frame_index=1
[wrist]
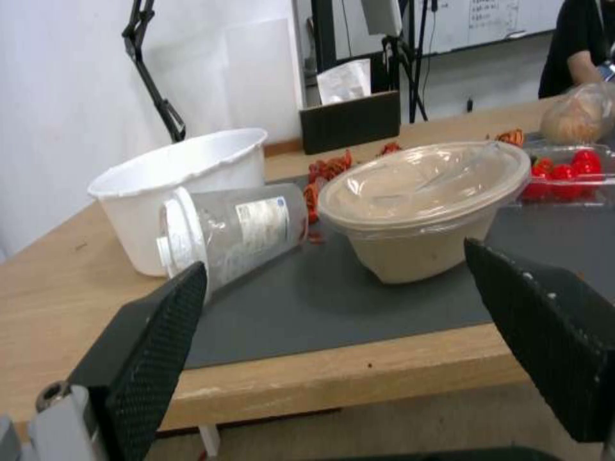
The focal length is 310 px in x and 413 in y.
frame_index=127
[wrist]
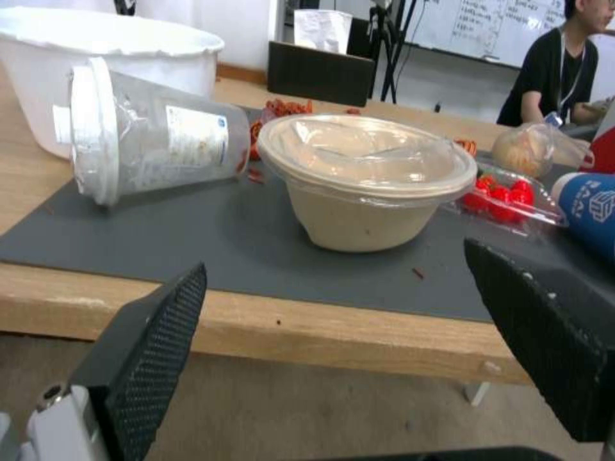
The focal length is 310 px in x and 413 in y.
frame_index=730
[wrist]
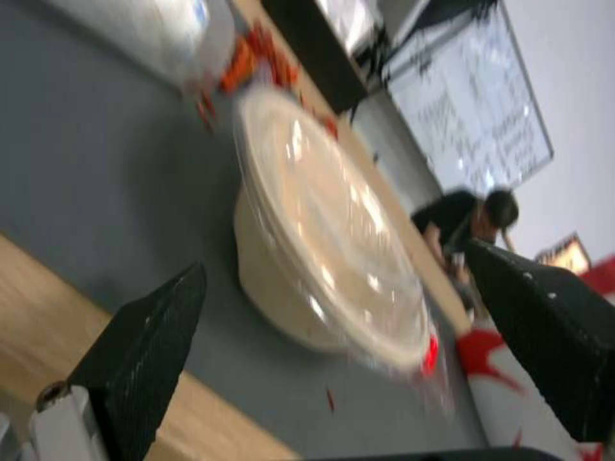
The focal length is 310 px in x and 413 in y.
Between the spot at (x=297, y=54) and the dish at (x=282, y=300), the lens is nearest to the dish at (x=282, y=300).
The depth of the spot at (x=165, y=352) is 8.9 cm.
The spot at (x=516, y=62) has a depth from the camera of 243.0 cm.
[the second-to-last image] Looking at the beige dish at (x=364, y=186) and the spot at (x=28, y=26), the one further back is the spot at (x=28, y=26).
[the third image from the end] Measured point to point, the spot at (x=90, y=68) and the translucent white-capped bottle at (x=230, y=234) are 73.1 cm apart.
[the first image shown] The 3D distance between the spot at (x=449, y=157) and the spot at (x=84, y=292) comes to 46.1 cm.
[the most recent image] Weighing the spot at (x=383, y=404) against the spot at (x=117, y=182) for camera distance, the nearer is the spot at (x=117, y=182).
